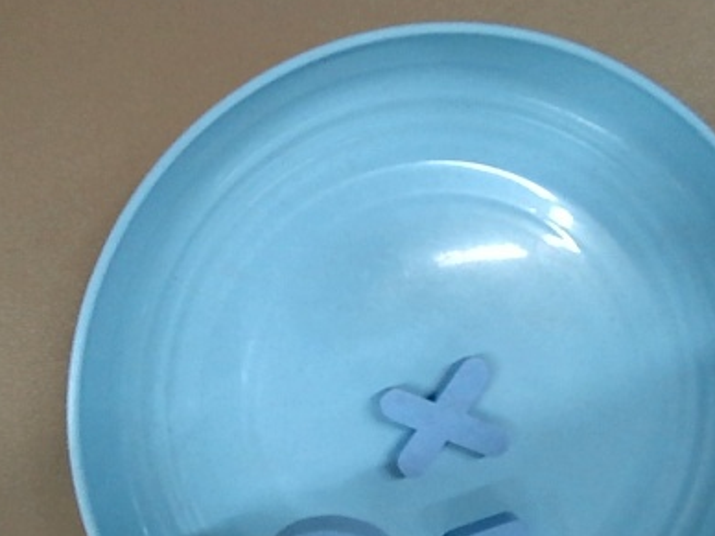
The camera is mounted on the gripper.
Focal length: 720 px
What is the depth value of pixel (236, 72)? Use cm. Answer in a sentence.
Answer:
Along the camera's viewing axis, pixel (236, 72) is 20.7 centimetres out.
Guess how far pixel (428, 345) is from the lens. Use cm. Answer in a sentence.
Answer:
The image puts pixel (428, 345) at a depth of 20.1 centimetres.
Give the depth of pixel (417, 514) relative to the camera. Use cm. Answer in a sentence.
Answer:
In this image, the depth of pixel (417, 514) is roughly 19.7 centimetres.
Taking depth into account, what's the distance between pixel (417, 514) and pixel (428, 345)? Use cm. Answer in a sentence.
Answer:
Going straight from pixel (417, 514) to pixel (428, 345) covers 4.8 centimetres.
